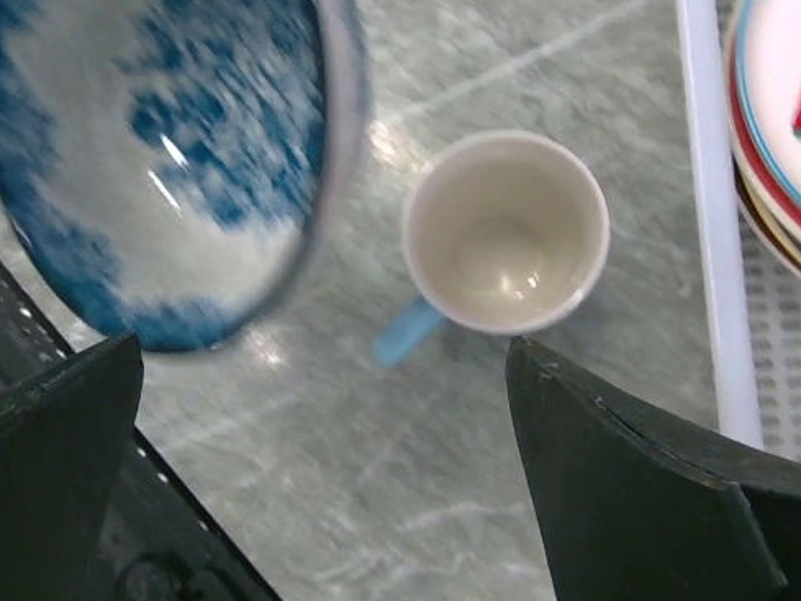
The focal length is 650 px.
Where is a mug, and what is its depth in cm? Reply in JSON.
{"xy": [506, 226], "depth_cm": 34.7}
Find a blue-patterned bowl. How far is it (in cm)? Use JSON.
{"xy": [172, 89], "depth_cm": 18.3}
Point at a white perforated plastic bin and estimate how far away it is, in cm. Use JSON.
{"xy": [783, 343], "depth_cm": 32.2}
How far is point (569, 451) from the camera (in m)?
0.11
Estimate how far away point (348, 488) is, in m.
0.36
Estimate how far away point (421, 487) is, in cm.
35.6
